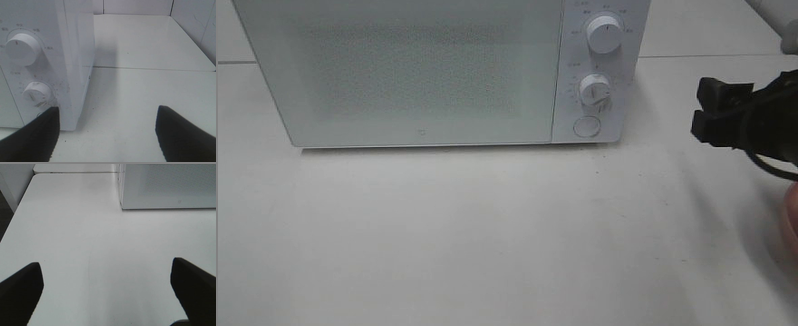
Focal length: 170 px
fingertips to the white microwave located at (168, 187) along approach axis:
39 cm
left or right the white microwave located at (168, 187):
right
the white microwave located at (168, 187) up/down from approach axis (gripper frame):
up 4 cm
